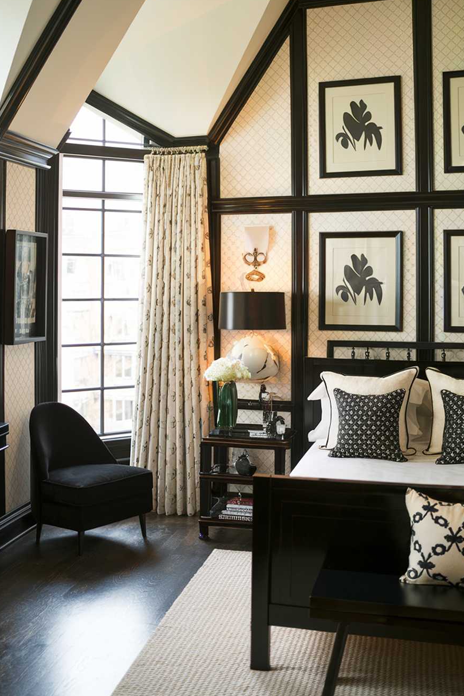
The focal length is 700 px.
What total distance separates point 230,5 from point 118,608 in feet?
12.6

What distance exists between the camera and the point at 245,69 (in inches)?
199

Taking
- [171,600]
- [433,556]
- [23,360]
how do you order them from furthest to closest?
[23,360] > [171,600] > [433,556]

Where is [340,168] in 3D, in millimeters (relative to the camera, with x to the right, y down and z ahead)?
(786, -1293, 5025)

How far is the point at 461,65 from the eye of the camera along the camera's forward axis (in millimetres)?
4779

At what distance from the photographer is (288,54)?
16.7 ft

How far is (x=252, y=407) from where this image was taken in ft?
17.1

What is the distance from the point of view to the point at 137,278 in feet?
18.2

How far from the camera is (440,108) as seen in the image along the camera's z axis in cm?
483

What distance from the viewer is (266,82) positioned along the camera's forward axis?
514 centimetres

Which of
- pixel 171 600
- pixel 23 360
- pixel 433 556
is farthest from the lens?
pixel 23 360

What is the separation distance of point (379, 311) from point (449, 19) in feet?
6.77

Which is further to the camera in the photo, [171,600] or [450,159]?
[450,159]

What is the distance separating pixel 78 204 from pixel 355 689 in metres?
3.83

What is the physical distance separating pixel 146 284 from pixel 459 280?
7.31 ft

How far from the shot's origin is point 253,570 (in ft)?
9.95

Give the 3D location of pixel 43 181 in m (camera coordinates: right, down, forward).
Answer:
(-1.30, -1.15, 4.81)

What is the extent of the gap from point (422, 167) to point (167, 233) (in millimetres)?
1884

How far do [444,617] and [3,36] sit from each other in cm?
342

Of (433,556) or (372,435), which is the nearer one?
(433,556)

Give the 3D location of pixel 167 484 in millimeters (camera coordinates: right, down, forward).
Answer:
(-477, 1004, 5161)

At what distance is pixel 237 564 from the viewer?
4.26 metres

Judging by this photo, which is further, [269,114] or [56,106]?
[269,114]
